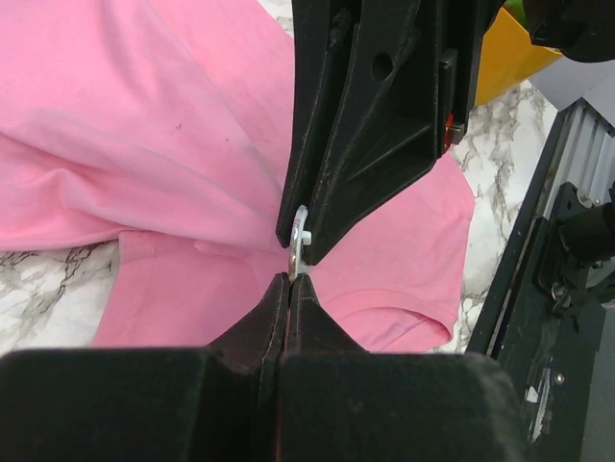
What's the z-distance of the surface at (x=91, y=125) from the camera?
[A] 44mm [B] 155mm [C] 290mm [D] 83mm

[C]

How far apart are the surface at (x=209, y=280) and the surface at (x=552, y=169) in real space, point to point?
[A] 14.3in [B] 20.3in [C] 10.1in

[B]

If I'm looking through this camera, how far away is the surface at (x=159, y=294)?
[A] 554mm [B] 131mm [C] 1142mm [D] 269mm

[D]

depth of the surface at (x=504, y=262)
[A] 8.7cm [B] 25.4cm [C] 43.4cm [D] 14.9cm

[C]

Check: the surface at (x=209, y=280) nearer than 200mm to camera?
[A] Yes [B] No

[B]

